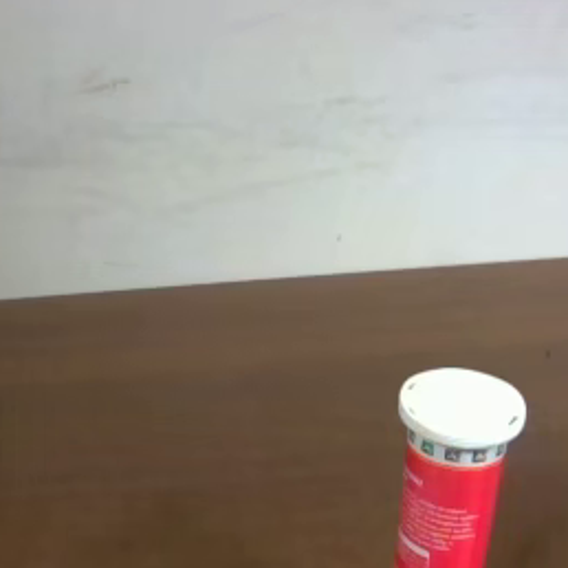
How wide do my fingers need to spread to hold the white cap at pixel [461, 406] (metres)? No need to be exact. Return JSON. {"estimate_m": 0.03}
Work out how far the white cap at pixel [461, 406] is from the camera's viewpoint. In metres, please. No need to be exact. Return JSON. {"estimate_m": 0.20}
